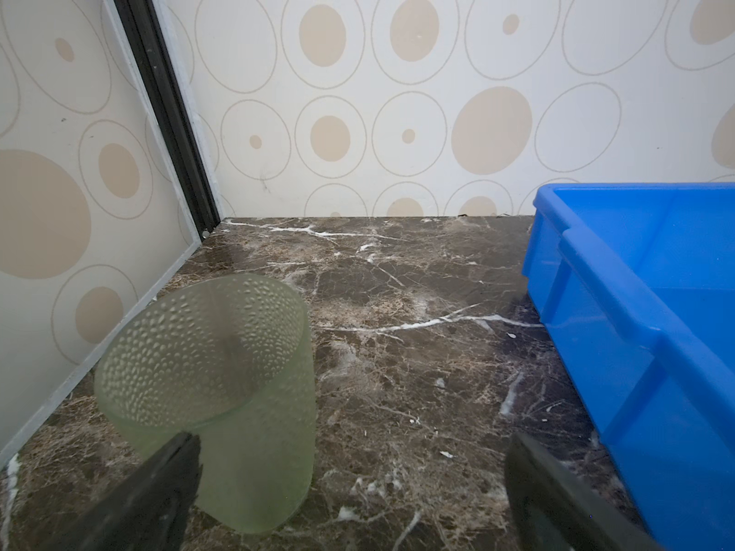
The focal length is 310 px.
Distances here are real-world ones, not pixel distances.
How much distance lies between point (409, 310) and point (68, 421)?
28.2 centimetres

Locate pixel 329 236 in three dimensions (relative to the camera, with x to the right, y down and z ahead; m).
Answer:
(-0.053, -0.049, 0.418)

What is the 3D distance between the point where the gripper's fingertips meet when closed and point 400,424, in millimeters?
130

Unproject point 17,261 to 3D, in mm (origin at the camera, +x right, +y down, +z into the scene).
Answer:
(-300, -11, 247)

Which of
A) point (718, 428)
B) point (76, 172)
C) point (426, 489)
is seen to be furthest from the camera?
point (76, 172)

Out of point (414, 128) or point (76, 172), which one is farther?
point (414, 128)

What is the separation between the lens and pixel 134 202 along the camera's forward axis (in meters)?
0.37

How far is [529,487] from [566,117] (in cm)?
47.4

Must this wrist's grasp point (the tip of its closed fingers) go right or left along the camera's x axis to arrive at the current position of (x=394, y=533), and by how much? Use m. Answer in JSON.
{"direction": "right", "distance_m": 0.020}

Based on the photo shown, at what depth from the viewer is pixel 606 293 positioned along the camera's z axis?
0.550 ft

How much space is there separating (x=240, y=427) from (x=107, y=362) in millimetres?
57

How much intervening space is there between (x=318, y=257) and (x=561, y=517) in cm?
33.0

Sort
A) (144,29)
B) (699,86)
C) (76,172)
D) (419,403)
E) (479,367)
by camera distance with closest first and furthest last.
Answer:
(419,403) → (479,367) → (76,172) → (144,29) → (699,86)

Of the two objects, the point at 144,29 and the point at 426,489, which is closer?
the point at 426,489

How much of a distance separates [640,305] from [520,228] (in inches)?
11.06

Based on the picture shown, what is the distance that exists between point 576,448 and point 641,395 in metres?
0.06

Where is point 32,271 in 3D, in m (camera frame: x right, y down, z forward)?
(-0.299, -0.004, 0.259)

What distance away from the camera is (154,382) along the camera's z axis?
125 mm

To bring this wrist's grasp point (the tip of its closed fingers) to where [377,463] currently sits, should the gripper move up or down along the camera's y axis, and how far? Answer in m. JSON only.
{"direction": "down", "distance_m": 0.059}

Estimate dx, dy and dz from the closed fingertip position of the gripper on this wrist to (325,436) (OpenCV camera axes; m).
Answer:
(-0.023, 0.050, 0.113)

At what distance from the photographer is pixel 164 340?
133 millimetres

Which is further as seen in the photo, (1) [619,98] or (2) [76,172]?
(1) [619,98]

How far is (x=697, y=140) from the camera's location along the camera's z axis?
1.426ft

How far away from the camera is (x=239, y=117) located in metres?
0.43

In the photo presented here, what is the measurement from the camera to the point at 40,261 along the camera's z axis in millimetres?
266

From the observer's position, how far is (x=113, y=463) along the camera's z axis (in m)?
0.19

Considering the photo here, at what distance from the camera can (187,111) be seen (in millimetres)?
419
